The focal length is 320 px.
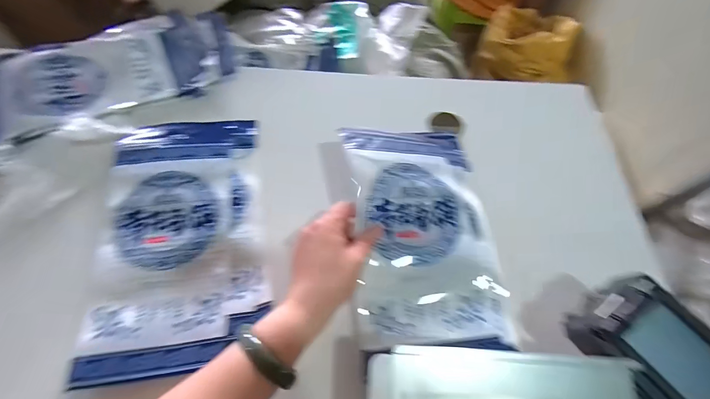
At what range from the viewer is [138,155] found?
16.65 inches

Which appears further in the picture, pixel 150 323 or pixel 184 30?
pixel 184 30

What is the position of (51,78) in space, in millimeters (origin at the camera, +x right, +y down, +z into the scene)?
(-448, -179, 473)

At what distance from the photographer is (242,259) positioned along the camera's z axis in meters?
0.392

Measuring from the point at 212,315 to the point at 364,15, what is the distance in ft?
2.675

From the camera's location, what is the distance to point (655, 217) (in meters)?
0.953

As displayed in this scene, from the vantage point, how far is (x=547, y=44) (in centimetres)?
114.2

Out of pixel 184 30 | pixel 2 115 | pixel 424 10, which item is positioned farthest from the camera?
pixel 424 10

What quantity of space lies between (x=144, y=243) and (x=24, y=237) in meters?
0.144

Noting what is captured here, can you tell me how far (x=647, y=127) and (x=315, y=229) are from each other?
124.8cm

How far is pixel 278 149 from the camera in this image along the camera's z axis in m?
0.467

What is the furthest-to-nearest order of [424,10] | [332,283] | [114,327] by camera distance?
[424,10], [114,327], [332,283]

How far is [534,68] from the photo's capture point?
1188 mm

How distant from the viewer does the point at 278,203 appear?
1.430ft

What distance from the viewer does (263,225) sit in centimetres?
41.7

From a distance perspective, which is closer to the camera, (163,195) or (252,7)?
(163,195)

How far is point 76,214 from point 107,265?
3.67 inches

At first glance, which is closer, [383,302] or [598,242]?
[383,302]

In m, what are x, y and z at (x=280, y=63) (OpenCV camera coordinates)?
(-0.198, -0.362, 0.850)

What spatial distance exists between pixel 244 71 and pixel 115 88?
0.189 m

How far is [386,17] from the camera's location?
1.010 meters

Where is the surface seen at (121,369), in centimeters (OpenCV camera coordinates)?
(-23.9, 17.4, 32.8)

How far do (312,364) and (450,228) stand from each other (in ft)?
0.725
